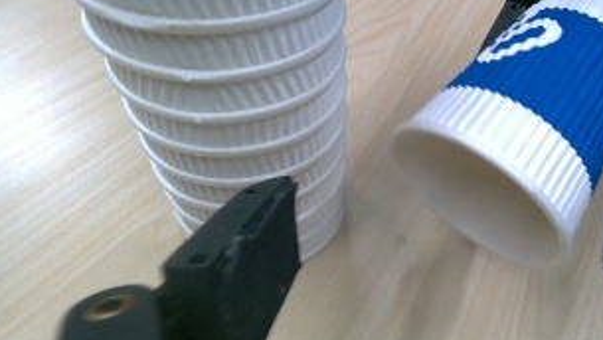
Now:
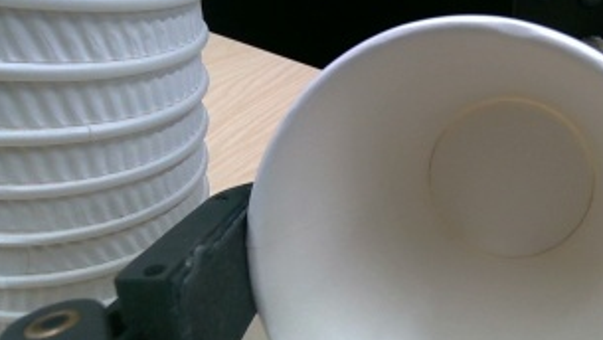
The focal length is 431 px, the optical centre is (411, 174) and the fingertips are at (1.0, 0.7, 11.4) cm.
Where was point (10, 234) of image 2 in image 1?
[201, 71]
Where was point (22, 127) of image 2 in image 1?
out of view
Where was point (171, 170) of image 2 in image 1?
[321, 11]
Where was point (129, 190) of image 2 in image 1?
[290, 29]
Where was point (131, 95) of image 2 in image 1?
out of view
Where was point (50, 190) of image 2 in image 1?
[228, 25]
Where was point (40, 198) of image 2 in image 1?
[220, 34]
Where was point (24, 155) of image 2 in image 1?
out of view
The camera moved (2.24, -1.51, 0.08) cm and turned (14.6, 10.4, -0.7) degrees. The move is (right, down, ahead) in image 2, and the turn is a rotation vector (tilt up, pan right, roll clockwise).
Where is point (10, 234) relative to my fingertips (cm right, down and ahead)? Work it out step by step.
Same point in image 1: (201, 71)
Lens distortion: small
Corrected for the turn = (201, 71) rotated by (-14.6, -10.4, 0.7) degrees = (103, 175)
Disparity in x = 103 - 10 = 93 px
Pixels from centre = 103 - 411 = -308 px
Depth = (focal length * move right - pixels from centre * move ahead) / disparity = (431 * 2.24 - (-308) * 0.08) / 93 = (965.44 - (-24.64)) / 93 = 990.08 / 93 = 10.6 cm
Right of the camera = (x - centre x) * depth / focal length = (10 - 411) * 10.6 / 431 = -9.9 cm
Down from the camera = (y - centre y) * depth / focal length = (234 - 174) * 10.6 / 431 = 1.5 cm
From the fingertips = (right, down, depth) - fingertips = (-9.9, 1.5, 10.6) - (1.0, 0.7, 11.4) = (-10.9, 0.8, -0.8) cm
Would the fingertips close on that exact spot? no
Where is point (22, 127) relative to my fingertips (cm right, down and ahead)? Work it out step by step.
Same point in image 1: out of view, so can't triangulate
Estimated depth: about 9.4 cm
Right of the camera = (x - centre x) * depth / focal length = (22 - 411) * 9.4 / 431 = -8.5 cm
Down from the camera = (y - centre y) * depth / focal length = (127 - 174) * 9.4 / 431 = -1.0 cm
From the fingertips = (right, down, depth) - fingertips = (-8.5, -1.0, 9.4) - (1.0, 0.7, 11.4) = (-9.5, -1.7, -2.0) cm
Would the fingertips close on that exact spot? no
